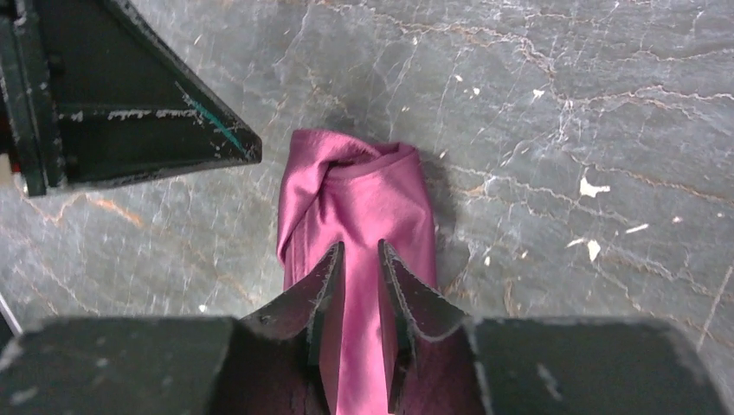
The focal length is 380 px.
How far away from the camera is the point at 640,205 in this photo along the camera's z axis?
0.146 metres

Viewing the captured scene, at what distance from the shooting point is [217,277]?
235mm

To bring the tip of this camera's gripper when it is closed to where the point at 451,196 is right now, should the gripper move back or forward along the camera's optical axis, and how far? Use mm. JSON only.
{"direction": "forward", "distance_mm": 27}

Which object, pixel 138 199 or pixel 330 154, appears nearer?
pixel 330 154

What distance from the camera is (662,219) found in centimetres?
14.3

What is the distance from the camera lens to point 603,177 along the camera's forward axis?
5.96 inches

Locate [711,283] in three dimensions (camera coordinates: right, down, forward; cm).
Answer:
(12.8, 2.8, 13.7)

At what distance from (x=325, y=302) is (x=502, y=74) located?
0.134m

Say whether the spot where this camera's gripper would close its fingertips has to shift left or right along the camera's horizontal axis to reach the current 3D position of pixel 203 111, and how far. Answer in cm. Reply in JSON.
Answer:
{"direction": "left", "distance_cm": 6.3}

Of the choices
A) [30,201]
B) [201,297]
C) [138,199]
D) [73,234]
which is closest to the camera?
[201,297]

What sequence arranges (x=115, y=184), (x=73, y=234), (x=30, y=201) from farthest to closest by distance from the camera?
(x=30, y=201) > (x=73, y=234) > (x=115, y=184)

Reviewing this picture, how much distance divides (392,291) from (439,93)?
11.7cm

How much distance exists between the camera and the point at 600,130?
15.2 centimetres

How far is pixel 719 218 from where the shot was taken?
13.7 cm

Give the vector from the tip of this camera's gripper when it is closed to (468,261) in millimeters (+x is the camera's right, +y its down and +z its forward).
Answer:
(49, 8, 23)

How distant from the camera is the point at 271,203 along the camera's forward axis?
21.8cm

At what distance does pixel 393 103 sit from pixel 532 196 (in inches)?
3.15

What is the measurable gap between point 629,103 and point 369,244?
123 millimetres

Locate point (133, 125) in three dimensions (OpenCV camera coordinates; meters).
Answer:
(-0.083, -0.030, 0.133)

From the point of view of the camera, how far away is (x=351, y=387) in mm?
183

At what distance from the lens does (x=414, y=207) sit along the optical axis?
170 mm

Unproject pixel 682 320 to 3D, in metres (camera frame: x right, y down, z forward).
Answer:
(0.120, 0.042, 0.141)

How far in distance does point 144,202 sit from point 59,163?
16.4 cm

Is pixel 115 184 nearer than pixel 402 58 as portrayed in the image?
Yes

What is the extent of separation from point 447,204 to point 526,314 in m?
0.059

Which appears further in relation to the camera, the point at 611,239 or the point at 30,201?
the point at 30,201

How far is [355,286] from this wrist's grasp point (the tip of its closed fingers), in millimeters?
38
